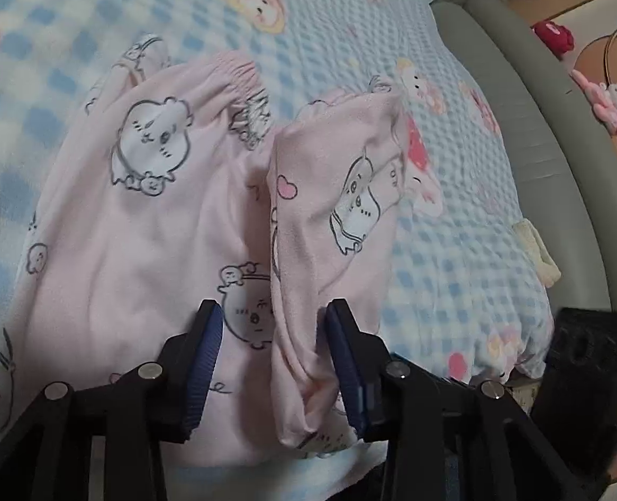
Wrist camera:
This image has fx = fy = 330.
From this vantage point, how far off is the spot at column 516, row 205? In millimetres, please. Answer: roughly 729 mm
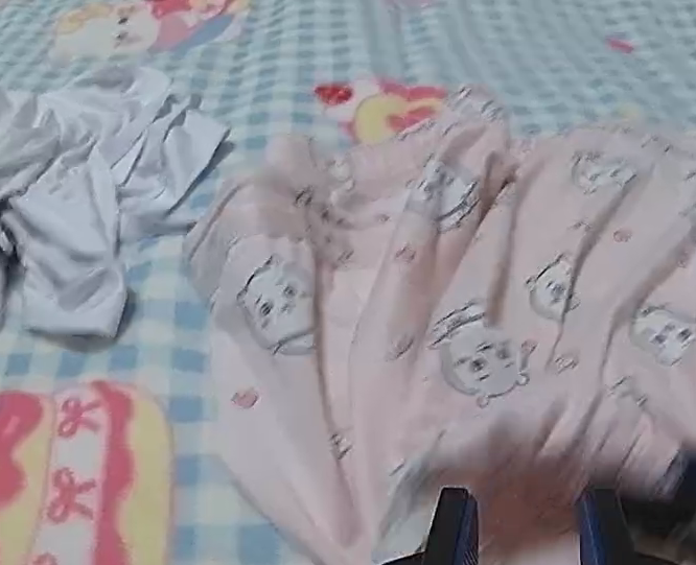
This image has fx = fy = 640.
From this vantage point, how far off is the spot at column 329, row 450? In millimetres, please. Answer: roughly 242 mm
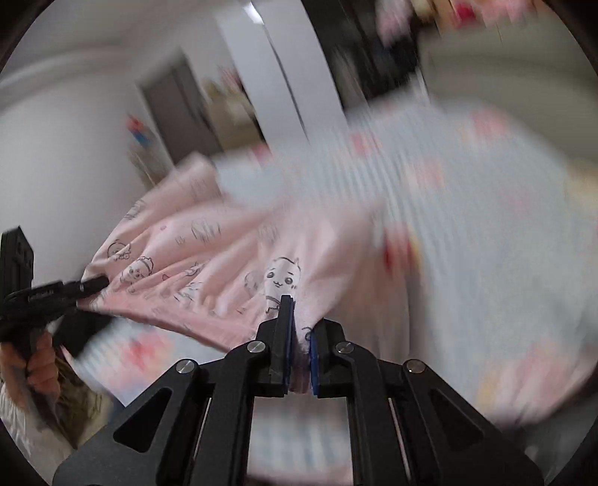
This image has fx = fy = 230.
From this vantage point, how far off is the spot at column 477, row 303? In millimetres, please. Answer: roughly 243 mm
